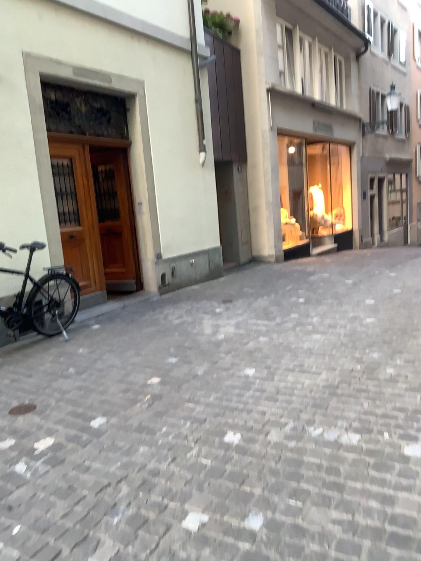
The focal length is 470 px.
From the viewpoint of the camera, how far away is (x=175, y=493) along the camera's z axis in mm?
2191

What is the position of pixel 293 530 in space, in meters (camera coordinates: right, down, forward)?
(0.34, 1.02, 1.86)

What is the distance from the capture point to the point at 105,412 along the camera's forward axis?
3145 mm

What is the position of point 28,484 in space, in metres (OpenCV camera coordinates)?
(-0.93, 1.08, 2.39)

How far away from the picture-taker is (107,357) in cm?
422

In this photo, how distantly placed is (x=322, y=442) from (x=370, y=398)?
618 millimetres

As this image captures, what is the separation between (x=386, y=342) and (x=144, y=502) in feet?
8.64

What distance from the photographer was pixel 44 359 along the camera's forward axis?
4.27 m

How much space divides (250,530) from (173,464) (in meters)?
0.66

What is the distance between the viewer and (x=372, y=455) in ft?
7.58

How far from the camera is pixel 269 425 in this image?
2752 mm

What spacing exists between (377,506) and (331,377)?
146cm

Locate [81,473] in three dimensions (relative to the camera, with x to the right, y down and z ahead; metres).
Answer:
(-0.67, 1.04, 2.44)

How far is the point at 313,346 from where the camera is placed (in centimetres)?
414

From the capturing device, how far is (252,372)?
143 inches

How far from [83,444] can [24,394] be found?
3.37ft

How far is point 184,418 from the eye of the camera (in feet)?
9.71
